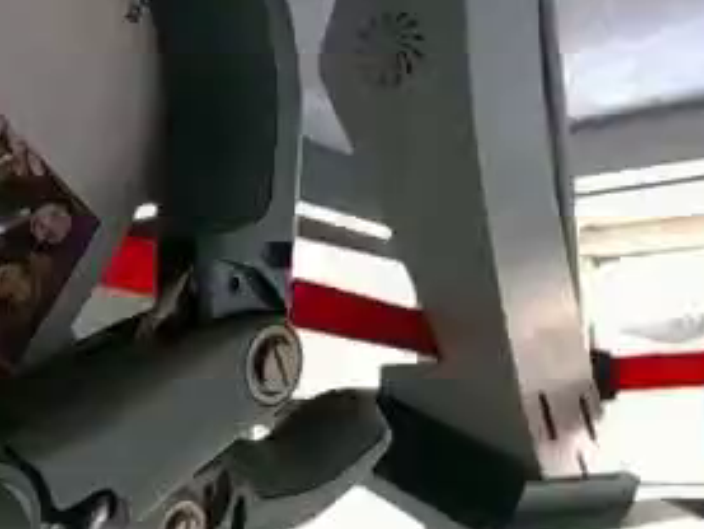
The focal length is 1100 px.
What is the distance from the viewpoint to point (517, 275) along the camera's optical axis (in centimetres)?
123.6

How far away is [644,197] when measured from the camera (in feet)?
12.513

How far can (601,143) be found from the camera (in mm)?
3622

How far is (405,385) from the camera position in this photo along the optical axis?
1.221 meters

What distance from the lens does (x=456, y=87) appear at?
48.61 inches

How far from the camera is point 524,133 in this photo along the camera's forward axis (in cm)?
134.4

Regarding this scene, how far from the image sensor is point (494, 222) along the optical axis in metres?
1.215

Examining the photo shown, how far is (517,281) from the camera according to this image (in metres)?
1.233

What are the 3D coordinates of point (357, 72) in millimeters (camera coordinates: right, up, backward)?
(3, 230, -1315)

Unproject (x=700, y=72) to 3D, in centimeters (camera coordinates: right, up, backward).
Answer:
(95.4, 54.2, -318.0)

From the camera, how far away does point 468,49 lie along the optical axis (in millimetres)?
1230
